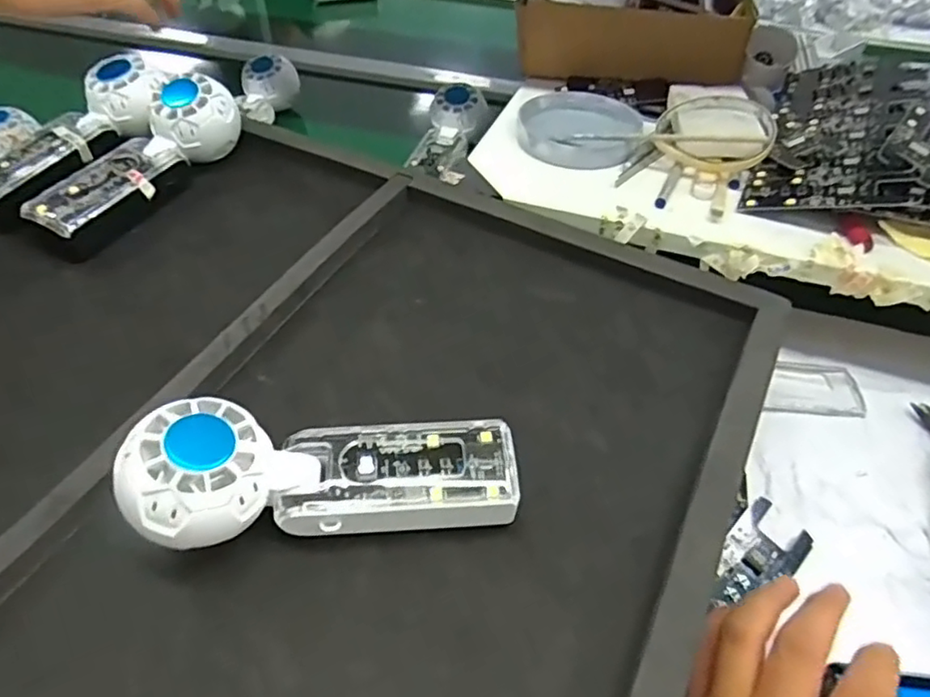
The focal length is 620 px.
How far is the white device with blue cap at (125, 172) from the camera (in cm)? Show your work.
Edges: (56, 235), (227, 88)
True span ≈ 16.1 cm
Span in pixels = √((227 - 56)² + (235 - 88)²) = 225 px
Depth = focal length × true span / span in pixels = 620 × 16.1 / 225 = 44.4 cm
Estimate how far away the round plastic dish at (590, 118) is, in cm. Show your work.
Edges: (516, 120), (643, 131)
True span ≈ 10.3 cm
Span in pixels = √((643 - 516)² + (131 - 120)²) = 127 px
Depth = focal length × true span / span in pixels = 620 × 10.3 / 127 = 50.3 cm
